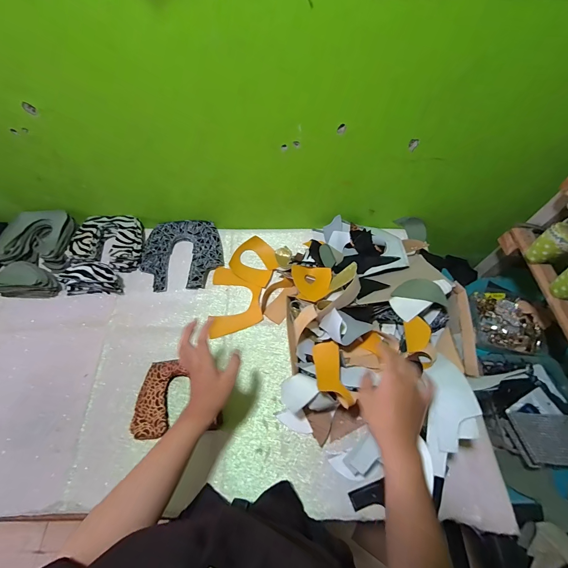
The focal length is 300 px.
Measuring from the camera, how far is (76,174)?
0.654 metres

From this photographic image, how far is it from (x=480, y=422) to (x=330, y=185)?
0.555 metres

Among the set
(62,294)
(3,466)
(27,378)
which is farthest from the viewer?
(62,294)

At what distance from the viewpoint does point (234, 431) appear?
23.39 inches

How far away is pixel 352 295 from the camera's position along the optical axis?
23.43 inches

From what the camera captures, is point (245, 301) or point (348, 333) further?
point (245, 301)

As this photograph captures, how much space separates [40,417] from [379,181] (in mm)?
837

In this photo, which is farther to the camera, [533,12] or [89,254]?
[89,254]

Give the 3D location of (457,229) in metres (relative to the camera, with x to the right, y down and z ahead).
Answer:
(0.478, -0.155, 0.816)

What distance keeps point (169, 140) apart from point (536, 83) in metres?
0.687

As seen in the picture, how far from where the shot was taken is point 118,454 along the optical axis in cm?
57.8

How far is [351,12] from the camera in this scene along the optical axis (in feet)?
1.241

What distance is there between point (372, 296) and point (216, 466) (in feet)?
1.433

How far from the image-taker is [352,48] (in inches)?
16.53

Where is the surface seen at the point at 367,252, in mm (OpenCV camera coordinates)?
(202, -80, 719)

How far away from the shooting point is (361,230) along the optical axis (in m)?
0.735

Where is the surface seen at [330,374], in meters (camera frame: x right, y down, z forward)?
(0.077, 0.149, 0.515)

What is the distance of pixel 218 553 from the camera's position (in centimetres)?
25.8

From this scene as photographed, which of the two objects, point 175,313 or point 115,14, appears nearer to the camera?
point 115,14

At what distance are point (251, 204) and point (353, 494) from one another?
63.6 centimetres

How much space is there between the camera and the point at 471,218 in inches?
30.49

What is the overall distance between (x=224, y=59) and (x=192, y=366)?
484 millimetres

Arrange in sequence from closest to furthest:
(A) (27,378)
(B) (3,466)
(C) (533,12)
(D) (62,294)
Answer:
(C) (533,12), (B) (3,466), (A) (27,378), (D) (62,294)
